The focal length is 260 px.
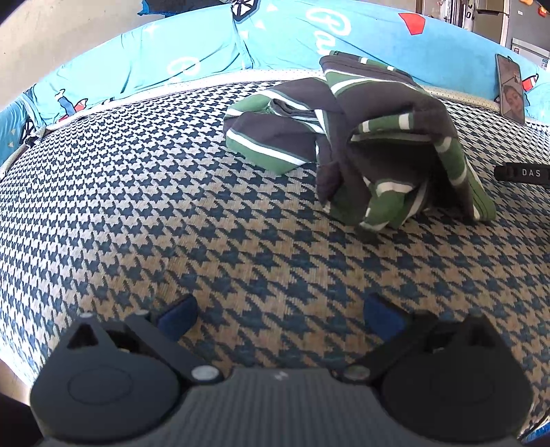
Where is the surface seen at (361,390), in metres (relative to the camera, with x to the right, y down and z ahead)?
(0.019, 0.037, 0.052)

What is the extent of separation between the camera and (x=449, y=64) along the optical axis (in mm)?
451

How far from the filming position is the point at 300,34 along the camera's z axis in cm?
43.8

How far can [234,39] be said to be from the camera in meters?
0.438

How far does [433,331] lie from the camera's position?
0.078m

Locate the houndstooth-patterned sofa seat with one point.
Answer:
[154,206]

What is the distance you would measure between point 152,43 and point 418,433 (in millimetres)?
702

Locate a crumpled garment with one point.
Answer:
[361, 137]

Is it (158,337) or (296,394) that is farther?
(158,337)

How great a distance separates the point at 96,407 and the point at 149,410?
14 millimetres

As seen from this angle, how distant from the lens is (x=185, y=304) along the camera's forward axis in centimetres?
12.4

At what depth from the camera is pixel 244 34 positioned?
1.422 feet

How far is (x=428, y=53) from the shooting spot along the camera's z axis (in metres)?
0.447

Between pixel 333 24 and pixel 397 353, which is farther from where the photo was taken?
pixel 333 24

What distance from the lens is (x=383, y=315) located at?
0.108m

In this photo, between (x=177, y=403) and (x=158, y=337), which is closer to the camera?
(x=177, y=403)

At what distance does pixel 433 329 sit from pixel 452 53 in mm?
763

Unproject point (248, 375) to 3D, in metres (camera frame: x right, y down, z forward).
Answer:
(-0.008, 0.035, 0.058)

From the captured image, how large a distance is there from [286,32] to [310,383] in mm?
620
